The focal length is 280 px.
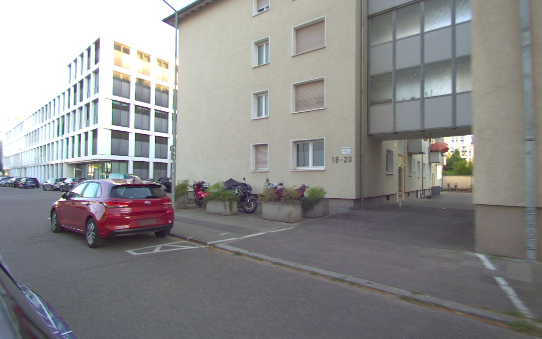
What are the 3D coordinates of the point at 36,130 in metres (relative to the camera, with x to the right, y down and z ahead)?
(-44.96, -7.29, 54.90)

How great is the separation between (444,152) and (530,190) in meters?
32.1

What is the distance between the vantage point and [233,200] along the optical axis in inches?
399

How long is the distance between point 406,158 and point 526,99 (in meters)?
16.7

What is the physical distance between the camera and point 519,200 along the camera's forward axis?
473 cm

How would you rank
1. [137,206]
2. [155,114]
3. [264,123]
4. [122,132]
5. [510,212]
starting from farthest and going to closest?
[155,114] > [122,132] > [264,123] > [137,206] > [510,212]

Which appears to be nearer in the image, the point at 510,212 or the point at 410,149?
the point at 510,212

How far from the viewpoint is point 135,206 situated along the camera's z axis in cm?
605

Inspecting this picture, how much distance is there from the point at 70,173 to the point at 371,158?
42.9m

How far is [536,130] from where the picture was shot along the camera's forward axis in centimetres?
458

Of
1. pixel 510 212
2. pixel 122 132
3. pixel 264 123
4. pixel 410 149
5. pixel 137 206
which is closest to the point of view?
pixel 510 212

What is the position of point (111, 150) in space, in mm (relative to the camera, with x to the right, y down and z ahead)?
(-18136, -2076, 32878)

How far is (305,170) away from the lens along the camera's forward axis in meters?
13.1

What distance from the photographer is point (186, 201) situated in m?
12.3

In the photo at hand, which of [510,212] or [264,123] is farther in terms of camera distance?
[264,123]

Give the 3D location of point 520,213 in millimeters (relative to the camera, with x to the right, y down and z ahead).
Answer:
(4291, 742, 4754)

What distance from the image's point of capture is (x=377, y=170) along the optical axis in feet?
47.0

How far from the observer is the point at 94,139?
3362 centimetres

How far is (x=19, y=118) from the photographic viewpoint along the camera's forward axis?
75.8 metres

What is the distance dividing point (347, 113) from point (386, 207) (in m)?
4.88

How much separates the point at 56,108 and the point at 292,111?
1823 inches

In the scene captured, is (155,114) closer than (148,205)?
No

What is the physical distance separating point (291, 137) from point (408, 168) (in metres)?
12.0
